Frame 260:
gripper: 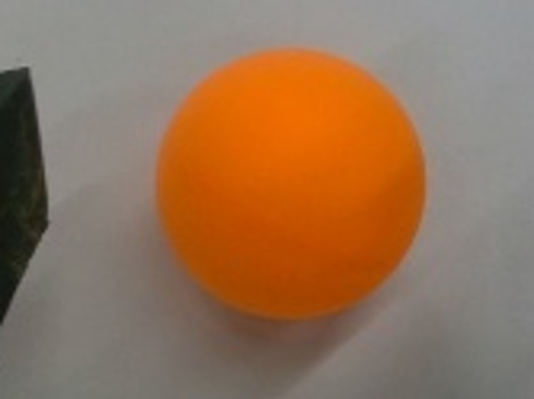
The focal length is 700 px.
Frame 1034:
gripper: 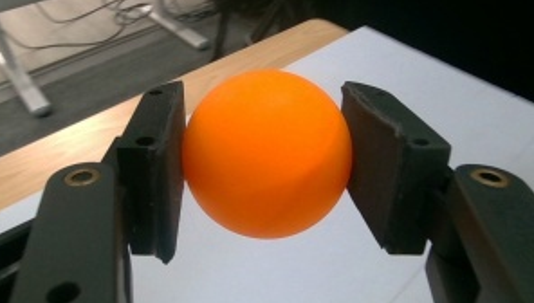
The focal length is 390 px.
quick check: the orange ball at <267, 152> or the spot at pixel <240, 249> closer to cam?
The orange ball at <267, 152>

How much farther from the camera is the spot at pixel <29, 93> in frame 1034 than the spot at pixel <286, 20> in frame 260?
54.5 in

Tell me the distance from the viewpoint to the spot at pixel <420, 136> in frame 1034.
3.4 in

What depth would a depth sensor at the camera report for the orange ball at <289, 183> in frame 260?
3.5 in

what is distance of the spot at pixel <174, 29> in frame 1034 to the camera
79.9 in

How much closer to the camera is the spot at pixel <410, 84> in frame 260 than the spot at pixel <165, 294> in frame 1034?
7.2 in

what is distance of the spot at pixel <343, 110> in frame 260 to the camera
3.6 in

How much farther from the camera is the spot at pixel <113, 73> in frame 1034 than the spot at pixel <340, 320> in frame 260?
63.9 in

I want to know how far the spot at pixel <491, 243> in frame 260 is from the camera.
5.0 in

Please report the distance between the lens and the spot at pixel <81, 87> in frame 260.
4.9 in

